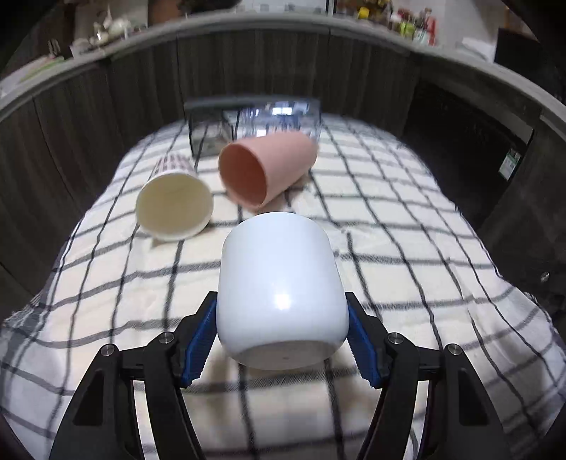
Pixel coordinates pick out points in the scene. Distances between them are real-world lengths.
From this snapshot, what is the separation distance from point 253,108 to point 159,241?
246mm

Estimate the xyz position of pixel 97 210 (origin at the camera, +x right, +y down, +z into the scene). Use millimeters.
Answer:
(-261, -42, 225)

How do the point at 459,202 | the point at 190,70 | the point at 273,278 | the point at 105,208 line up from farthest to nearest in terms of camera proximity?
the point at 190,70
the point at 459,202
the point at 105,208
the point at 273,278

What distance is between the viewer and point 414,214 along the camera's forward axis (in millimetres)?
248

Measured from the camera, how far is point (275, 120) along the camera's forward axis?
294 mm

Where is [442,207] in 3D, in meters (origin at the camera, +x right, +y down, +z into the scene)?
(0.252, -0.052, 0.267)

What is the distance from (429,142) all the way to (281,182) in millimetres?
789

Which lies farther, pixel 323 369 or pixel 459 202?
pixel 459 202

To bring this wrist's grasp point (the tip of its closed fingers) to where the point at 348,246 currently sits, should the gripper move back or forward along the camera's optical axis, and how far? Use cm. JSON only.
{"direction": "forward", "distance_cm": 7.7}

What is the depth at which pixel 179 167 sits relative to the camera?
175mm

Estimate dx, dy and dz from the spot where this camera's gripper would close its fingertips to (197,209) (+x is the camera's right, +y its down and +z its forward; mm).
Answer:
(-78, -64, 61)

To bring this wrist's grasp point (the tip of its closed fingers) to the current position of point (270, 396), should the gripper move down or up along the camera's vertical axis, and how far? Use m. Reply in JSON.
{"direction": "down", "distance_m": 0.070}

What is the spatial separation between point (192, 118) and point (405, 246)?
14.27 inches

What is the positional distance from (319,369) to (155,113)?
3.597 ft

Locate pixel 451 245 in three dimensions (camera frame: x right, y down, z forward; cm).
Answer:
(22.1, 0.6, 21.7)

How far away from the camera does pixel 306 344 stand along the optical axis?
80 millimetres

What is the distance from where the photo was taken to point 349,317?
9.1cm

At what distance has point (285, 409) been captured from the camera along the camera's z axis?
0.113 metres

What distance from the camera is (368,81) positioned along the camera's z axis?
675 mm

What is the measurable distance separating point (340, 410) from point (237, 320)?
108 millimetres

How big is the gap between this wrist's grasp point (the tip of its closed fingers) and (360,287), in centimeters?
8.5

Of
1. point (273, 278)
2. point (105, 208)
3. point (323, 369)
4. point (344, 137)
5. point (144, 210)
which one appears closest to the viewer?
point (273, 278)

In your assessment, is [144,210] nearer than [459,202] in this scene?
Yes

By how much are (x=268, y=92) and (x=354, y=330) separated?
0.925 m

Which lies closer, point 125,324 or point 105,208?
point 125,324

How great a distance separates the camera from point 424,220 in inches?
9.56

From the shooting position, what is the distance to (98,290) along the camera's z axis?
154 mm
